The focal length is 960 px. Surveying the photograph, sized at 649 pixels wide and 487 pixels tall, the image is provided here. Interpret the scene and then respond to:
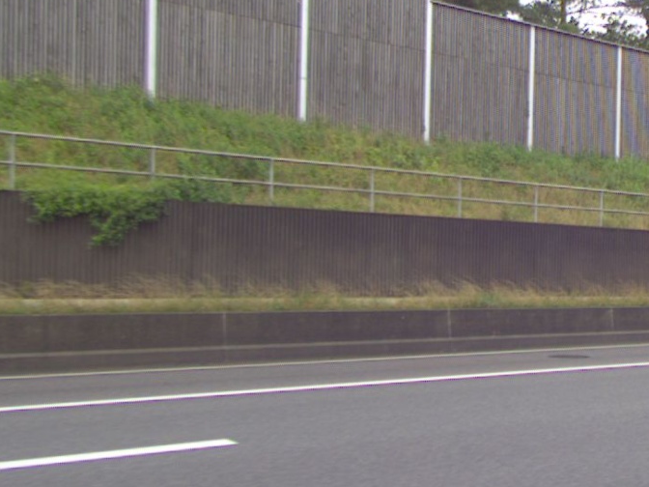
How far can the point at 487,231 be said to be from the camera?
22.6 meters

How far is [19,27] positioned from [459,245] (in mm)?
19615

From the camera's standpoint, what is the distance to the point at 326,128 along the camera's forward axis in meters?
25.2

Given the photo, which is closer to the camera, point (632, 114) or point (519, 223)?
point (519, 223)

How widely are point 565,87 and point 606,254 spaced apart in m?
8.44

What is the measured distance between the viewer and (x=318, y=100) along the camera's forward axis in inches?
1055

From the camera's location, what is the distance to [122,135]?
840 inches

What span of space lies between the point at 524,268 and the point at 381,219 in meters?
4.16

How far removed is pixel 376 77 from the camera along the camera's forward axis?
27575 mm

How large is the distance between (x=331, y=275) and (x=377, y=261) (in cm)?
115

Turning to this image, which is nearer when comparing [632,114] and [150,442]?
[150,442]

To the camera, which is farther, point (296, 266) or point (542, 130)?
point (542, 130)

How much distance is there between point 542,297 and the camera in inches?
877

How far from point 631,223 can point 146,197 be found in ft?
46.5

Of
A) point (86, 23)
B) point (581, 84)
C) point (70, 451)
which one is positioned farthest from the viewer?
point (581, 84)

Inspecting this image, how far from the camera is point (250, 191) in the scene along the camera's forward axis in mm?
21578

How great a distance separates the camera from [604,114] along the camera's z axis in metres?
31.8

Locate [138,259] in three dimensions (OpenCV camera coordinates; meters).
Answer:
(-3.30, 0.29, 18.82)

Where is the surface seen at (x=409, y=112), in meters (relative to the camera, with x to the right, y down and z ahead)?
(2.51, -3.67, 28.16)

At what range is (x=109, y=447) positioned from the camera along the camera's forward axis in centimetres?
903

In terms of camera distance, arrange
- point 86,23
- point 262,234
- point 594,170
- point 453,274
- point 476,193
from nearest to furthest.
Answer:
point 86,23 → point 262,234 → point 453,274 → point 476,193 → point 594,170

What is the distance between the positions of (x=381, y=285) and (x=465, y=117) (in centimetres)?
965

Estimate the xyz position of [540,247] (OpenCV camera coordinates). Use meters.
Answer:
(5.31, 0.08, 23.32)
